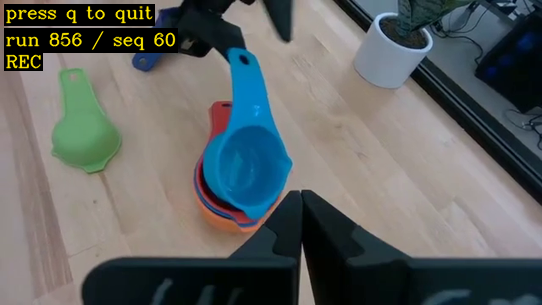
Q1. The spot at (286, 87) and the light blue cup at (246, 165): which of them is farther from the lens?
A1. The spot at (286, 87), I'd say.

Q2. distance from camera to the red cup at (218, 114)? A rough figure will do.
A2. Its depth is about 28 cm.

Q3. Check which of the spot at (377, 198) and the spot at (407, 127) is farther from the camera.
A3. The spot at (407, 127) is further away.

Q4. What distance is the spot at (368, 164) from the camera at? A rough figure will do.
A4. It's roughly 36 cm from the lens.

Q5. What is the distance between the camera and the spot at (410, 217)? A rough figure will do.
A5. 33 cm, roughly.

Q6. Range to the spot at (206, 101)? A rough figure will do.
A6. About 35 cm from the camera.

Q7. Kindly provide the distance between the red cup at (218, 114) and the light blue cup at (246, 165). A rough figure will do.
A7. Best guess: 7 cm.

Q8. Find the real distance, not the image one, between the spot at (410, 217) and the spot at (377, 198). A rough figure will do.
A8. Around 5 cm, point to point.

